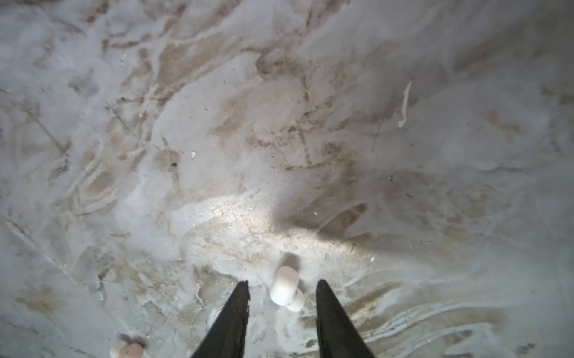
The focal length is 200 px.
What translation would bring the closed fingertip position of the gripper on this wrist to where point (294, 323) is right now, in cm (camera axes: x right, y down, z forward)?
(0.9, 4.2, 4.1)

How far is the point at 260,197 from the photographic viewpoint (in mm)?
115

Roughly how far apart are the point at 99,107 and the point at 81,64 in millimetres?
22

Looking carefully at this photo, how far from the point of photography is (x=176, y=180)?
122mm

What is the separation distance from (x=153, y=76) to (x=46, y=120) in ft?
0.281

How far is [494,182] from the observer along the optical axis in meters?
0.092

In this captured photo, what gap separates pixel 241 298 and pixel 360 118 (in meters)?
0.090

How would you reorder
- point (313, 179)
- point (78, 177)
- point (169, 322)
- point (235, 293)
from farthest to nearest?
point (169, 322) → point (78, 177) → point (313, 179) → point (235, 293)

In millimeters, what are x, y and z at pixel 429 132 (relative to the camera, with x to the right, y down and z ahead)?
(67, -19, 92)

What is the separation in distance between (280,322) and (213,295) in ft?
0.164

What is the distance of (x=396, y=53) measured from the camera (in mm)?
86

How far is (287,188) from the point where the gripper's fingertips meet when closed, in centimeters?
4.8

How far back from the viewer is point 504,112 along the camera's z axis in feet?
0.278

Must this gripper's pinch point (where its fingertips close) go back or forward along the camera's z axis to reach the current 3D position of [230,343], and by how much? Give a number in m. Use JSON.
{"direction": "back", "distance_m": 0.032}

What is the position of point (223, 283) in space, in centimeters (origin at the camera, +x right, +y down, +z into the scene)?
(-4.0, 6.8, 13.7)

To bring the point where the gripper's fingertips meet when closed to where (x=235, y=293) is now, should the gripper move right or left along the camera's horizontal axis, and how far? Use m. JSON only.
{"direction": "left", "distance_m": 0.019}

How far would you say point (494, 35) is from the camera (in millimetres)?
79

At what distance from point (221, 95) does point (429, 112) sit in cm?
9.9

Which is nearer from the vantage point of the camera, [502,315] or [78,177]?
[502,315]

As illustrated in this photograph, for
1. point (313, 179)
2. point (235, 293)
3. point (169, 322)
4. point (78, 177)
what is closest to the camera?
point (235, 293)

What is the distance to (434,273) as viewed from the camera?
10.9 centimetres

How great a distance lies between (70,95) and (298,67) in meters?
0.137

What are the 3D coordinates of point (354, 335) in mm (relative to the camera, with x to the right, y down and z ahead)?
(23, 47, 63)

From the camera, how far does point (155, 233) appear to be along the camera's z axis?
0.448 feet

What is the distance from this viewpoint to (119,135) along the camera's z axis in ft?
0.396

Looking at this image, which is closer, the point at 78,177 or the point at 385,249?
the point at 385,249

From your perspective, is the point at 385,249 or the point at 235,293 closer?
the point at 235,293
